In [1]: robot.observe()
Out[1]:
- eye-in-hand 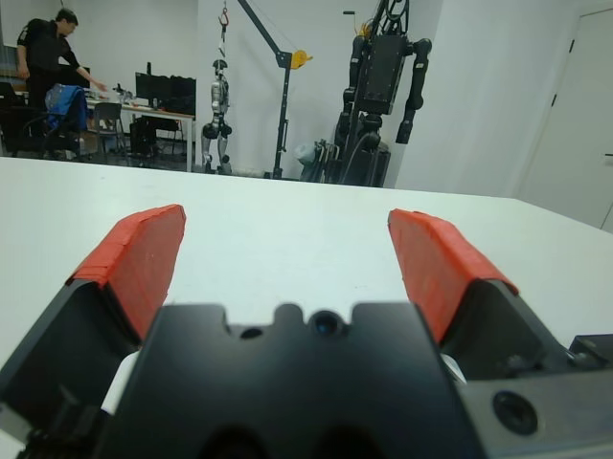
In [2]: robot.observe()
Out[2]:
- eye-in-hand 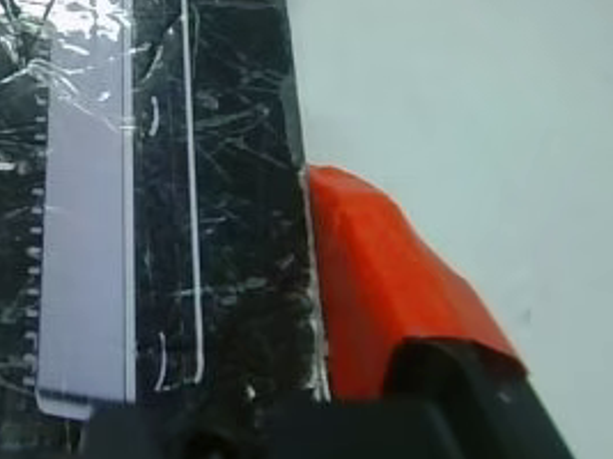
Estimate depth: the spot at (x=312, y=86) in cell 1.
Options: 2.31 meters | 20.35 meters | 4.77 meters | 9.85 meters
2.31 meters
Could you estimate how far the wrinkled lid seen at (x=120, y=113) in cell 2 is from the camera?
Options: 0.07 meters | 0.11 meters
0.11 meters
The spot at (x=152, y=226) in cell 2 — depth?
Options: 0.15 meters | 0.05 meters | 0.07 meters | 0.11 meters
0.11 meters
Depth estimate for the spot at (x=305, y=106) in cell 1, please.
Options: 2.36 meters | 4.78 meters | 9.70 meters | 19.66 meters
2.36 meters
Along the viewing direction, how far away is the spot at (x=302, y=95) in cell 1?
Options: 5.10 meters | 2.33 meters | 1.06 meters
2.33 meters
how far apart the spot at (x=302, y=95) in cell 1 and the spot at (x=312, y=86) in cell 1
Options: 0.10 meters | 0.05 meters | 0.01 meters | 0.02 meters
0.10 meters
